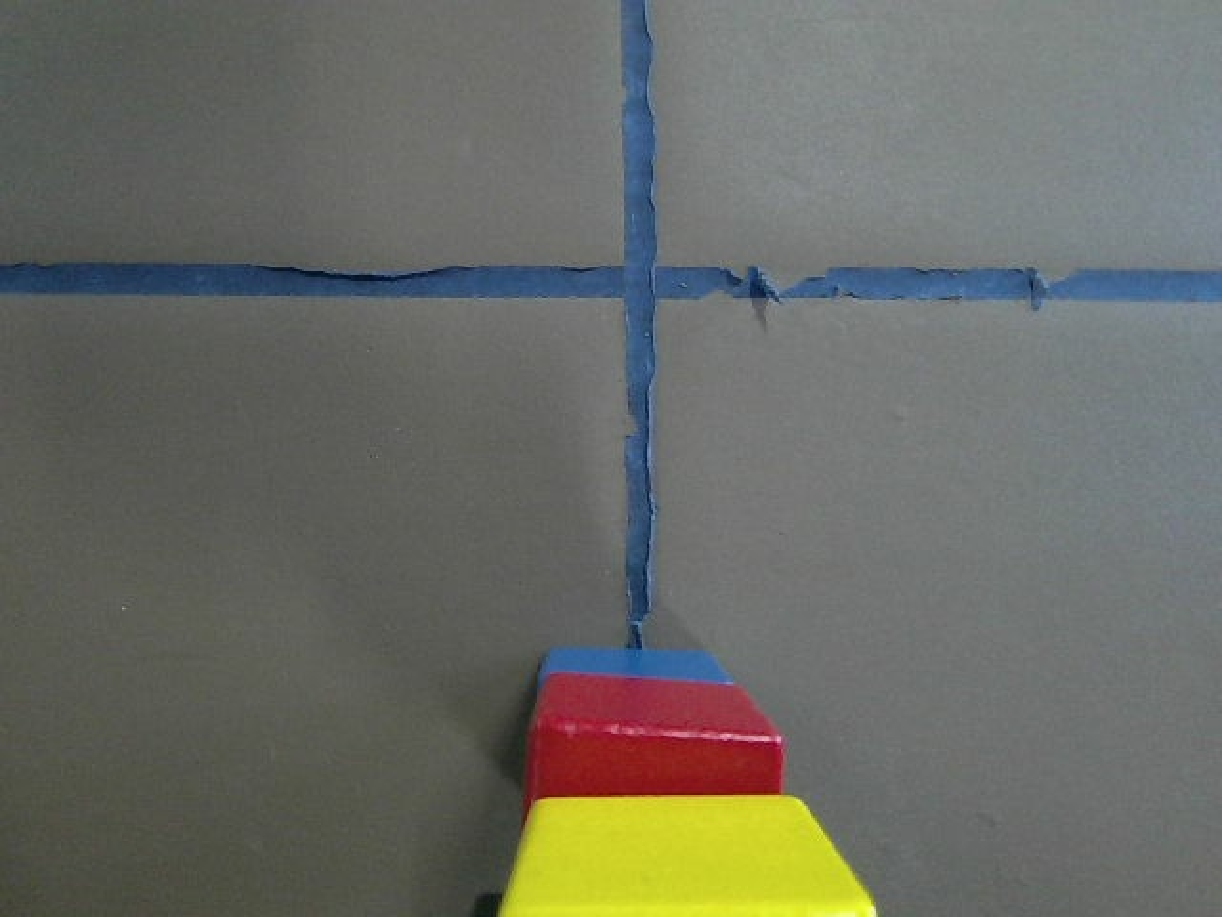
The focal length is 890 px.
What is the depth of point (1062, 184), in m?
0.286
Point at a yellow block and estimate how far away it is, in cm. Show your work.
Position in the image: (608, 854)
Edge pixels: (518, 855), (841, 855)
Size in pixels = 841 − 518 = 323 px
Actual size ≈ 5.3 cm
Depth = focal length × actual size ÷ size in pixels = 890 × 5.3 ÷ 323 = 14.6 cm
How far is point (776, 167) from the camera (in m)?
0.283
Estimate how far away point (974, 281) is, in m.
0.284
